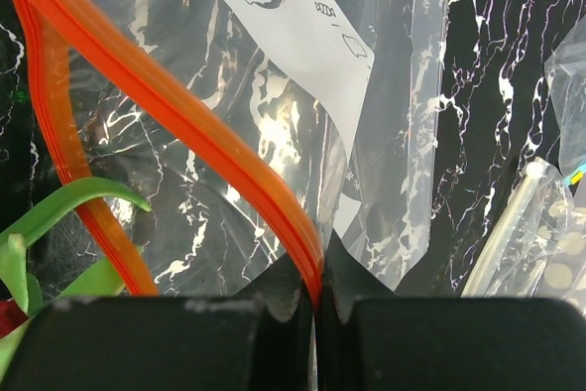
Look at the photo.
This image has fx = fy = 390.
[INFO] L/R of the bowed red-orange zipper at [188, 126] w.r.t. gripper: left
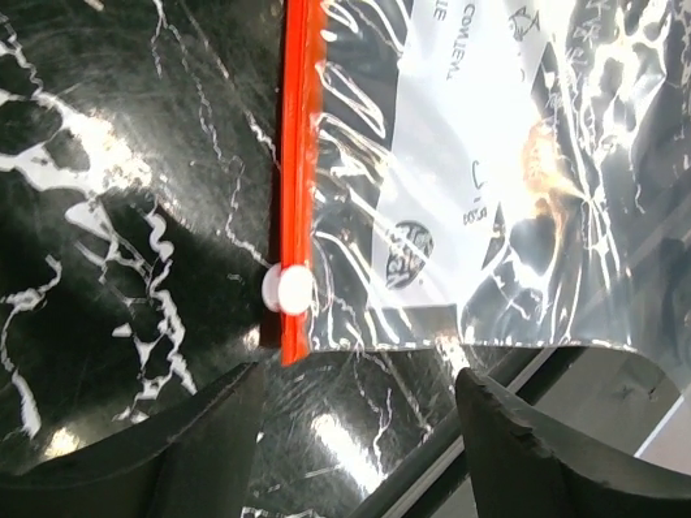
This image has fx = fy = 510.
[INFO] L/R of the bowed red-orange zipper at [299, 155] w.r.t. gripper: left
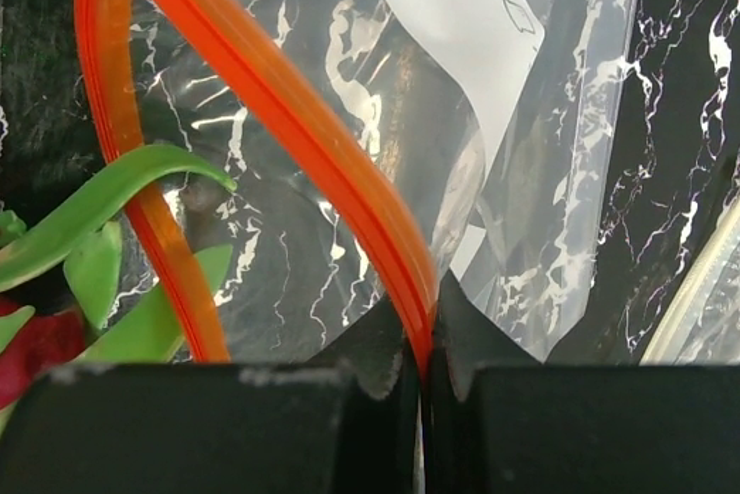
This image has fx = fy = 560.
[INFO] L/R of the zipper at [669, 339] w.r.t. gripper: right
